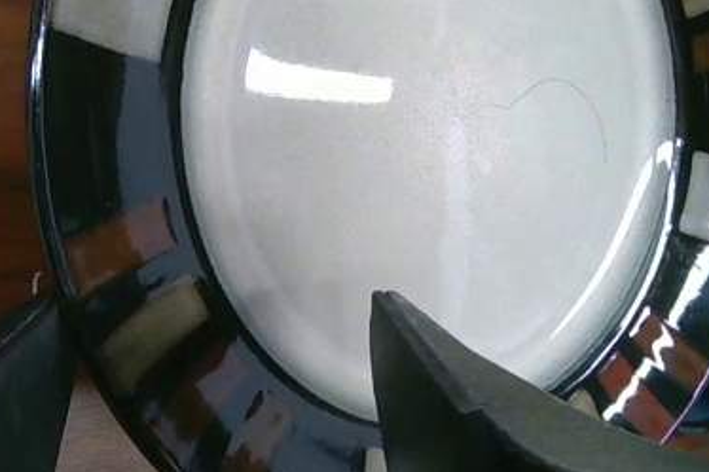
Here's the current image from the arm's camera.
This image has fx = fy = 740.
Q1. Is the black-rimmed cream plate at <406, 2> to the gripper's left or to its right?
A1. right

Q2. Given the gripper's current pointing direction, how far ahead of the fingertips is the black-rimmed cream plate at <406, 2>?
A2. About 73 millimeters along the axis.

